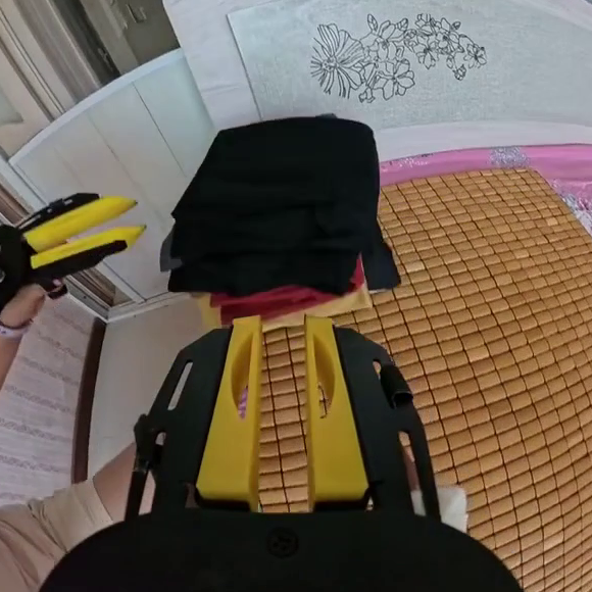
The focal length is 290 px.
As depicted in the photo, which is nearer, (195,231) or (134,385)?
(195,231)

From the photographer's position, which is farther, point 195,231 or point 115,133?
point 115,133

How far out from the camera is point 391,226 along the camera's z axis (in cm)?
55.6

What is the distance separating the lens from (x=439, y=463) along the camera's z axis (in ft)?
1.01

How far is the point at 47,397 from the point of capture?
0.85 meters

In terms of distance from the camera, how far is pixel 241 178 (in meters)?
0.38

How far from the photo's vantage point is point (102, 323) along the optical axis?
4.237 feet

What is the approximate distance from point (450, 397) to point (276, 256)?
31.0 cm

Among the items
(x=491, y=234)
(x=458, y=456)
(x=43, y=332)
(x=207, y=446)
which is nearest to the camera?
(x=207, y=446)

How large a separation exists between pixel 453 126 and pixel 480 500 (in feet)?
2.39

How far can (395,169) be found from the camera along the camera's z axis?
2.015ft

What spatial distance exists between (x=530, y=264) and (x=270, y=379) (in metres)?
0.52

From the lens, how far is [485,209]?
1.745 feet

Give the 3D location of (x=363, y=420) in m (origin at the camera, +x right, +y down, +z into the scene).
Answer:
(0.019, 0.033, 0.072)

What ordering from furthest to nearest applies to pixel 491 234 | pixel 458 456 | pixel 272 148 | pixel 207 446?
1. pixel 491 234
2. pixel 272 148
3. pixel 458 456
4. pixel 207 446

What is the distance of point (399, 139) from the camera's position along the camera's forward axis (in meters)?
0.58

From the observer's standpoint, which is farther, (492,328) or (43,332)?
(43,332)

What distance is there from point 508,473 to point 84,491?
1.903ft

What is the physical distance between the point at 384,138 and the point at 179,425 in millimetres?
683

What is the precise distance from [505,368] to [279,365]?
13.97 inches

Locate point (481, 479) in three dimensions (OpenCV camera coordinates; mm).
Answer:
(249, 235, 282)

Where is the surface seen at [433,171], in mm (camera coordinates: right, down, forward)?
(330, -301, 615)

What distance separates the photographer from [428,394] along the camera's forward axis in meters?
0.36
